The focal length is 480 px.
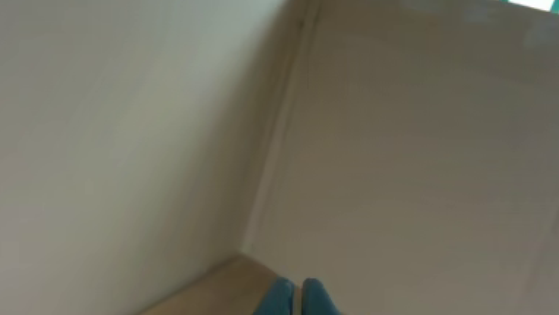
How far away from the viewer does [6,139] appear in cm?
61.8

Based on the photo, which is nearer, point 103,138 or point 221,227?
point 103,138

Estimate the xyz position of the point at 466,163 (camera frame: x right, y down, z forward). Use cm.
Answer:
(37.6, 1.1, 93.8)

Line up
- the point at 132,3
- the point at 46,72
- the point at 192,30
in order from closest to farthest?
the point at 46,72
the point at 132,3
the point at 192,30

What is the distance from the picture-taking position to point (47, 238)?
73.9 centimetres

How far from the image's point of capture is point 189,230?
1040 millimetres

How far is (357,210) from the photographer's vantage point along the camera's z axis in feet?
3.564

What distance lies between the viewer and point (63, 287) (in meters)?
0.807

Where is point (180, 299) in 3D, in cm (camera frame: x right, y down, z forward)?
(-21.5, 31.0, 106.9)

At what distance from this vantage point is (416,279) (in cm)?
104.6

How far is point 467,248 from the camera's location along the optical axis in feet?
3.191

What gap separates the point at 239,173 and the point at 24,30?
0.608 meters

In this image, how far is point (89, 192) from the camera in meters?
0.769

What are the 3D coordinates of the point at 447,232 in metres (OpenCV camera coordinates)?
(0.353, 0.156, 0.988)

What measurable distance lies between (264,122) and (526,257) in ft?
2.035

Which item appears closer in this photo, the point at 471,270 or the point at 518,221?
the point at 518,221

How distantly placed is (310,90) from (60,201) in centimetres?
58.0

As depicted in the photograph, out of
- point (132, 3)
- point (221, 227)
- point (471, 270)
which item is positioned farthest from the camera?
point (221, 227)

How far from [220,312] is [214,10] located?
64.0cm

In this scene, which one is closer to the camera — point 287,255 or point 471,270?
point 471,270

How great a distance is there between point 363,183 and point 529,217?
34.2cm

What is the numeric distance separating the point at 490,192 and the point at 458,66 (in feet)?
0.844

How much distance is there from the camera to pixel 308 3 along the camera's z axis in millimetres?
1047
